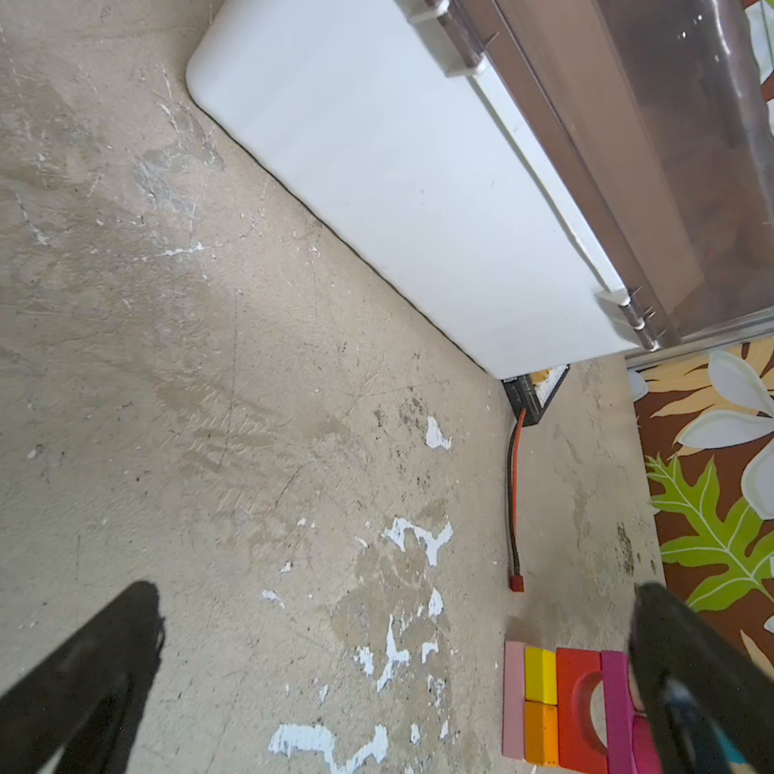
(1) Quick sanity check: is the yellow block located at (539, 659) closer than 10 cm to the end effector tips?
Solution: No.
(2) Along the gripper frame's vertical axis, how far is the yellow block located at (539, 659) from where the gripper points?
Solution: Down by 22.7 cm.
